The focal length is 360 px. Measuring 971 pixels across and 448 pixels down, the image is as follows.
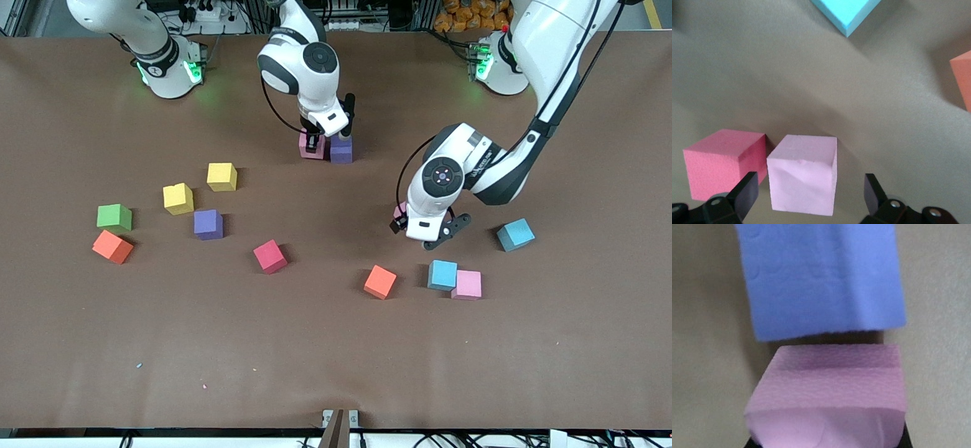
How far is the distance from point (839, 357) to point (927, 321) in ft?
0.195

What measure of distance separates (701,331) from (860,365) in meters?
0.103

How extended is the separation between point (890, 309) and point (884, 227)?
29mm

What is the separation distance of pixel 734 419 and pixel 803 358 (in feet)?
0.285

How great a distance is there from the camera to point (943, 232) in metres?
0.172

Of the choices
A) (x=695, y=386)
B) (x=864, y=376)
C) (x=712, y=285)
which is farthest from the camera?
(x=695, y=386)

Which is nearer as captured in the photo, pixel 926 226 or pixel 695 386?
pixel 926 226

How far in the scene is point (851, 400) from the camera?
0.126m

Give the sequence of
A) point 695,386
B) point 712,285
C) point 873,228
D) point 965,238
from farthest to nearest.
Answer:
point 695,386, point 712,285, point 965,238, point 873,228

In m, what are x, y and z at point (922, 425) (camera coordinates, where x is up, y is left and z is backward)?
(-0.052, -0.059, -0.207)

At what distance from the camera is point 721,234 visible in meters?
0.189

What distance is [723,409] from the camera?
22.4 cm

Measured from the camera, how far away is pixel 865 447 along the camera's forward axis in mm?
128

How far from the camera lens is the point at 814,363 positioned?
155mm

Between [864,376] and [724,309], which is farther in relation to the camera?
[724,309]

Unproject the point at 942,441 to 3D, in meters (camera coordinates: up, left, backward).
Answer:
(-0.062, -0.071, -0.209)

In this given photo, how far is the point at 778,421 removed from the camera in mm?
129

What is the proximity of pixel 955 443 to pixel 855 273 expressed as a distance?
5.39 inches

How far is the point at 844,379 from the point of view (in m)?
0.140

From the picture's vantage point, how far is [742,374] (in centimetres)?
21.4

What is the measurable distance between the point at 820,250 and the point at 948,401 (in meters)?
0.125

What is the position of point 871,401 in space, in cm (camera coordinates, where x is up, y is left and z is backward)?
(-2.3, -1.8, -12.6)

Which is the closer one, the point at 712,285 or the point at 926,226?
the point at 926,226
